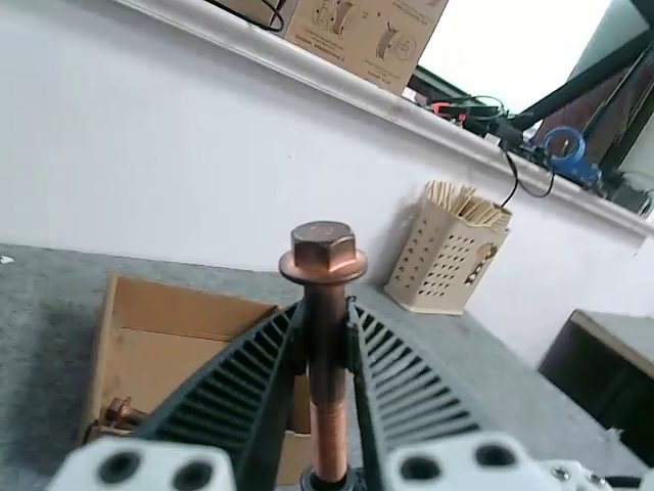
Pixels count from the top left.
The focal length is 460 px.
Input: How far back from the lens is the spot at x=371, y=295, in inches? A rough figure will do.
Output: Looks like 27 inches.
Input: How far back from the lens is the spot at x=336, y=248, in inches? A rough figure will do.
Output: Looks like 4 inches.
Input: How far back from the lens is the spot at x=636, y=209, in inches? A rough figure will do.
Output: Looks like 41 inches.
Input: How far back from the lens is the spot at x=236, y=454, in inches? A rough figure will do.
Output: Looks like 3 inches.
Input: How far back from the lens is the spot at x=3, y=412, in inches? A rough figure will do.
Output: Looks like 11 inches.
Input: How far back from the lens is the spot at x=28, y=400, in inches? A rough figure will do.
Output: Looks like 11 inches.
